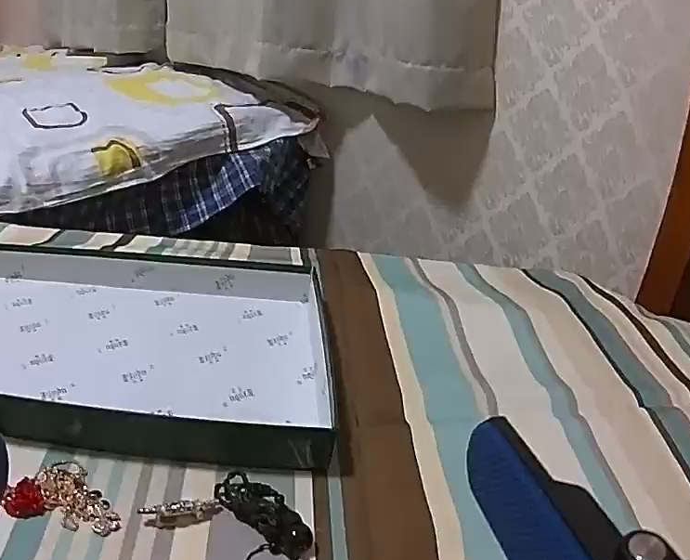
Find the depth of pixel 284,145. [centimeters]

111.5 centimeters

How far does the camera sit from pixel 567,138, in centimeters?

88.9 centimeters

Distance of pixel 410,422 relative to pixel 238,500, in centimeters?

14.1 centimeters

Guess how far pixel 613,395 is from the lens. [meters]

0.446 meters

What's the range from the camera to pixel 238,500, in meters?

0.291 meters

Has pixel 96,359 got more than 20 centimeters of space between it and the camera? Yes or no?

yes

